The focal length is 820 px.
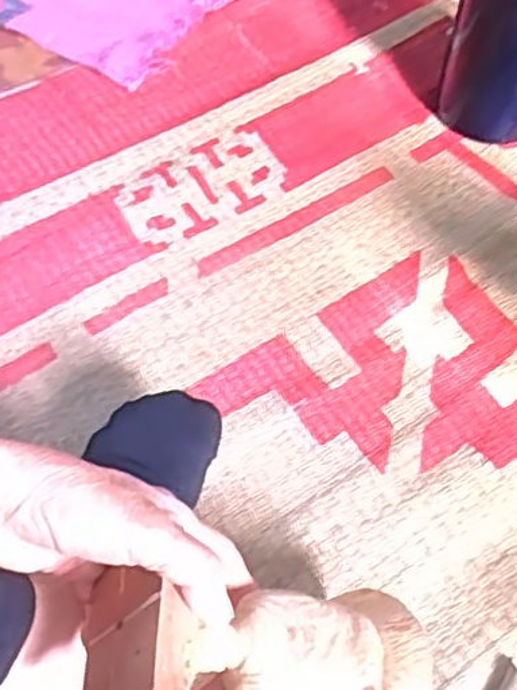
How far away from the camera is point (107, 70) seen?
0.768 meters

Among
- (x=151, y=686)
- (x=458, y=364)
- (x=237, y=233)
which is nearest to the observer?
(x=151, y=686)

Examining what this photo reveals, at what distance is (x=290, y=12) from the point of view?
0.811 m

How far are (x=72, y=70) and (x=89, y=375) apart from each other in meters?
0.320

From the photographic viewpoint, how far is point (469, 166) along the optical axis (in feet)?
2.388

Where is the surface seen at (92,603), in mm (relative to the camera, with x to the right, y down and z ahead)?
(-83, 129, 408)

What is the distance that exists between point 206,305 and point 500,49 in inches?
12.54

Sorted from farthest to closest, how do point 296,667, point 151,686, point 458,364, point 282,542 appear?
point 458,364
point 282,542
point 296,667
point 151,686

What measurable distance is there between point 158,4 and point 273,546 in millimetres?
544

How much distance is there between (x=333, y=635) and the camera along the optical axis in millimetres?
410

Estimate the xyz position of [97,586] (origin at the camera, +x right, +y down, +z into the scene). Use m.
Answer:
(-0.080, 0.121, 0.408)

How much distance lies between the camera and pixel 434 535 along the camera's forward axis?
0.537m

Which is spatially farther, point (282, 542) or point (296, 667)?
point (282, 542)

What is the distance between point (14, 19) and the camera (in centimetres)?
80.6

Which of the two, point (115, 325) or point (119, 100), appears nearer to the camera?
point (115, 325)

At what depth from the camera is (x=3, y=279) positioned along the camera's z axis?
0.648 metres

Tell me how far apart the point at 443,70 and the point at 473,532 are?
433mm

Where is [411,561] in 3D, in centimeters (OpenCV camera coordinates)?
(10.1, 14.3, 52.9)

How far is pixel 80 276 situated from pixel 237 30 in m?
0.306

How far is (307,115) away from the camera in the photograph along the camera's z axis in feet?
2.448

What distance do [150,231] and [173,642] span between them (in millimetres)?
405

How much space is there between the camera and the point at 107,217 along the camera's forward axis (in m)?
0.685

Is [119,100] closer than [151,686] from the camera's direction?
No
